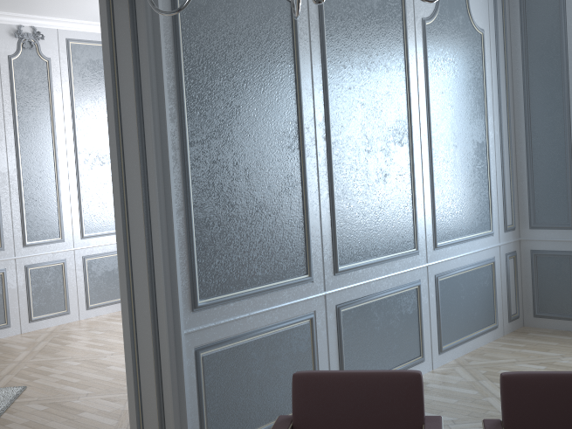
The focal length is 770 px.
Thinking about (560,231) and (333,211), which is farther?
(560,231)

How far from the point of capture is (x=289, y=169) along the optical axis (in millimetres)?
3813

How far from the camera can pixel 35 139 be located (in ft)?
22.3

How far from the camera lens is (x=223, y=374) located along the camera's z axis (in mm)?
3478

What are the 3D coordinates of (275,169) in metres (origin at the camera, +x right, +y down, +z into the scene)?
(-0.05, -0.22, 3.74)

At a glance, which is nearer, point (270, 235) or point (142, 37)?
point (142, 37)

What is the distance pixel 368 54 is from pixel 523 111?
74.2 inches

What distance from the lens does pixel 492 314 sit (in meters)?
5.46

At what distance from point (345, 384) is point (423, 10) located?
9.43 ft

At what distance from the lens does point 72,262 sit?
710 cm

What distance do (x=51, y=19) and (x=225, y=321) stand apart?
444cm

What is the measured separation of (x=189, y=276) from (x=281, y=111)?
970mm

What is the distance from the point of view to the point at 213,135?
342 centimetres

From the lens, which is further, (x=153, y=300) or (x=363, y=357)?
(x=363, y=357)

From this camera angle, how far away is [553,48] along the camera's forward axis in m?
5.49

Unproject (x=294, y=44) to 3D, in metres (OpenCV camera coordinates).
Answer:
(0.04, -0.85, 3.83)

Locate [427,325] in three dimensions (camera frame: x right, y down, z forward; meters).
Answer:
(0.87, 0.68, 4.80)

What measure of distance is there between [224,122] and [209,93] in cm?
16

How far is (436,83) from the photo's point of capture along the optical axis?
4.88 meters

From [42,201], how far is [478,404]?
4328mm

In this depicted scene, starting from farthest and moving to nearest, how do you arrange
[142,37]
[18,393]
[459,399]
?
[18,393], [459,399], [142,37]

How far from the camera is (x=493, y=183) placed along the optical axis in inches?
216

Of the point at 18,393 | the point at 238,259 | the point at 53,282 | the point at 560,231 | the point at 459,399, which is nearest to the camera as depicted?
the point at 238,259
